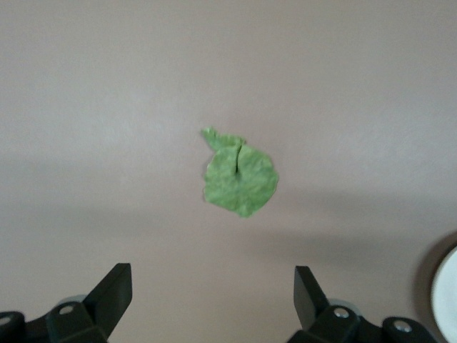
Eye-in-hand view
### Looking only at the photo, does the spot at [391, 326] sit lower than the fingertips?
yes

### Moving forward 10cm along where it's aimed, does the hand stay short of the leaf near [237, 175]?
yes

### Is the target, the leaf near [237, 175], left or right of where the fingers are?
right

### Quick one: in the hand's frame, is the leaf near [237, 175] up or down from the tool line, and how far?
3.9cm up

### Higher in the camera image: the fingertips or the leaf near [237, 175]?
the leaf near [237, 175]

